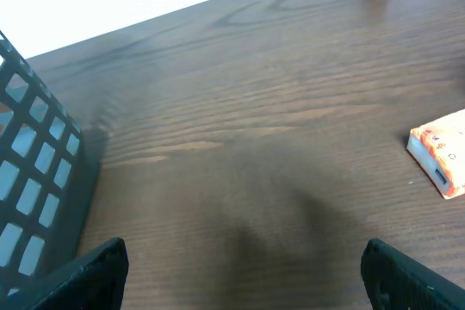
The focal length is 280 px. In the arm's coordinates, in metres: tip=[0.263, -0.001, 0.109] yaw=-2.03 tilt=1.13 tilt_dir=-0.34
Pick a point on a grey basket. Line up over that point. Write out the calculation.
Grey basket: pixel (8, 172)
Where the gripper would land: below the image
Gap right in the image ≈ -0.172 m
Gap up in the image ≈ 0.075 m
Image right, in the arm's axes = (cos(yaw), sin(yaw)) = (cos(-2.03), sin(-2.03)) = (-0.443, -0.896)
Image up, in the arm's axes = (-sin(yaw), cos(yaw)) = (0.896, -0.443)
Move = gap right * image right + gap up * image up = -0.172 * (-0.443, -0.896) + 0.075 * (0.896, -0.443) = (0.143, 0.121) m
Target = tip + move = (0.263, -0.001) + (0.143, 0.121) = (0.406, 0.120) m
Length of the move = sqrt(0.143^2 + 0.121^2) = 0.187 m
Lined up before moving (within 0.02 m)? 0.187 >= 0.02, so no
